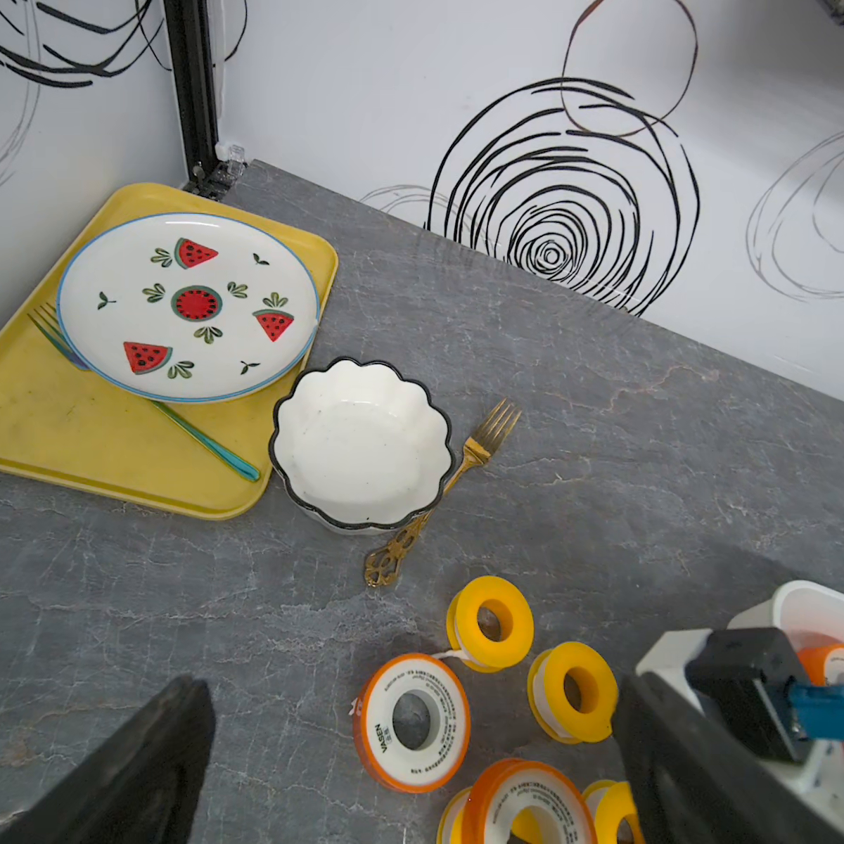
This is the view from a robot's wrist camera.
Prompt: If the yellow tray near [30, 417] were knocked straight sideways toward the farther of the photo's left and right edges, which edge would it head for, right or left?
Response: right

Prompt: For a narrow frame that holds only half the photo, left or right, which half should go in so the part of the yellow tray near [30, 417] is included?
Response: left

